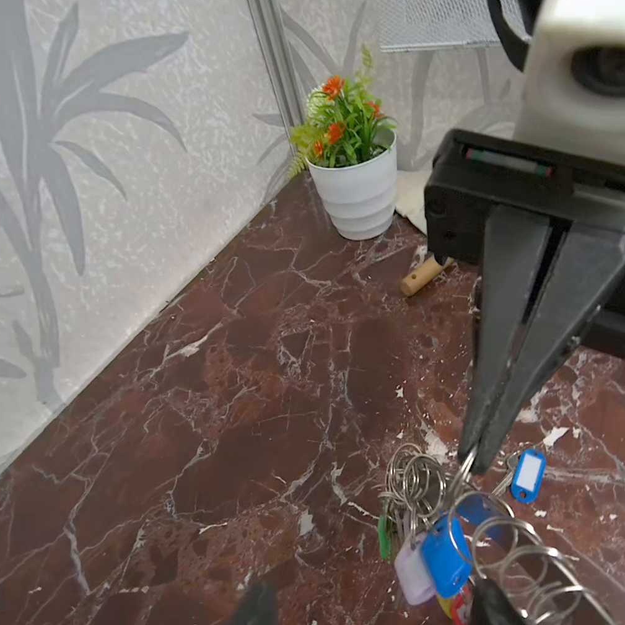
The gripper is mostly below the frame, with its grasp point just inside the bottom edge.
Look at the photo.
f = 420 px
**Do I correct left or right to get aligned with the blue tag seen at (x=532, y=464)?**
right

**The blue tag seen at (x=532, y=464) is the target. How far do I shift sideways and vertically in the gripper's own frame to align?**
14.5cm to the right and 15.5cm down

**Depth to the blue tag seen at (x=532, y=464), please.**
37.5cm

